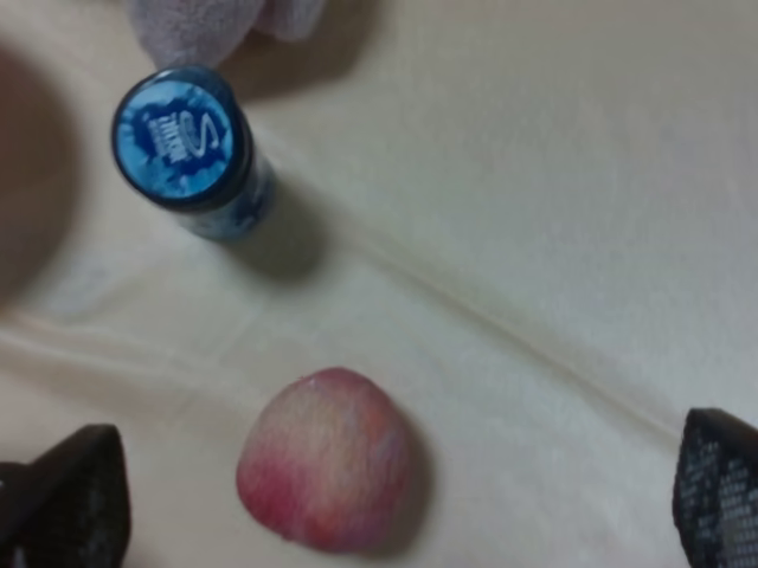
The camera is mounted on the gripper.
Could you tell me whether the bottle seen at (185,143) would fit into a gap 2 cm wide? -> No.
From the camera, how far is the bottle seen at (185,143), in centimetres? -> ~25.2 cm.
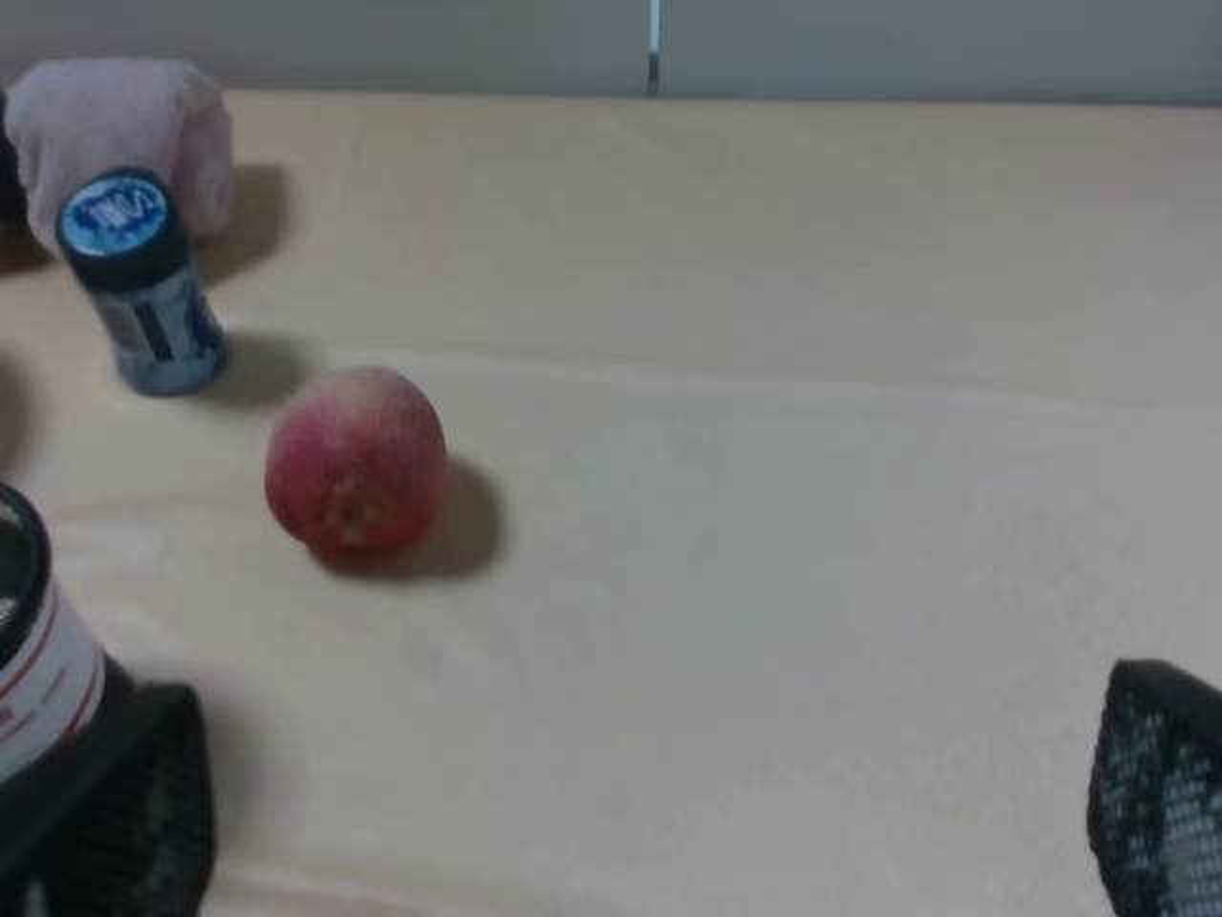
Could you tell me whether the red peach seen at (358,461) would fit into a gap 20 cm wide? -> Yes.
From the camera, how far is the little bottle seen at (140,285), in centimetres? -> ~46.5 cm.
